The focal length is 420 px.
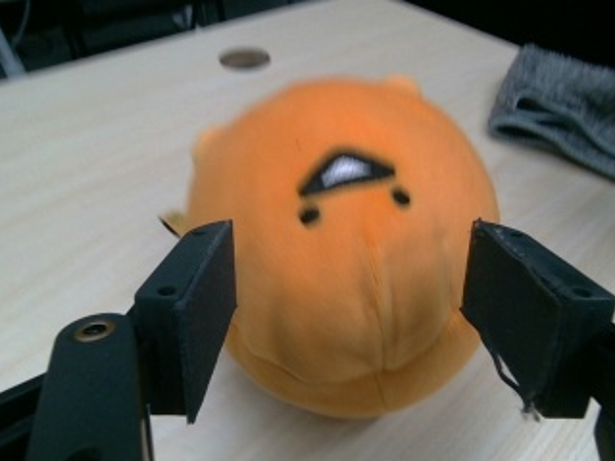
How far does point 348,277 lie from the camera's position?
0.119 metres

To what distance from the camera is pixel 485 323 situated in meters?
0.093

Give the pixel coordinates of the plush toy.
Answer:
[341,260]

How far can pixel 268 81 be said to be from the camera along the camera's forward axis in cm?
37.5

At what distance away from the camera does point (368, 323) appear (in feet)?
0.390

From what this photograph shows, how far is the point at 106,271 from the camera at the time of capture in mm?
225

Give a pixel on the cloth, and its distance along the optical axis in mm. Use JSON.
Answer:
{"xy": [602, 116], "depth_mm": 309}

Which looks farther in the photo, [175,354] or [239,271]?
[239,271]

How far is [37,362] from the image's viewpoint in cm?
18.9

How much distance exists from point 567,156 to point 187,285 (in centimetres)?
32.2

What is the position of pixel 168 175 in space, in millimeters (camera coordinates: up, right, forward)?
(37, -93, 281)

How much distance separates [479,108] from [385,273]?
0.286 metres

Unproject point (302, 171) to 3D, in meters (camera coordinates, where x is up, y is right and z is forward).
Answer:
(0.019, -0.002, 0.136)

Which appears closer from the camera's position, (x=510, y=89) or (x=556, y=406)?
(x=556, y=406)

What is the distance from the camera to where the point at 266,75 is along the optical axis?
38.3cm

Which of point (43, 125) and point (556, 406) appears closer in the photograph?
point (556, 406)

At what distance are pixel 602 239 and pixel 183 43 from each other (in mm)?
409

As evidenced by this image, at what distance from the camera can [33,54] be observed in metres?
1.749

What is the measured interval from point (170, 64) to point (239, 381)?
32.3 centimetres
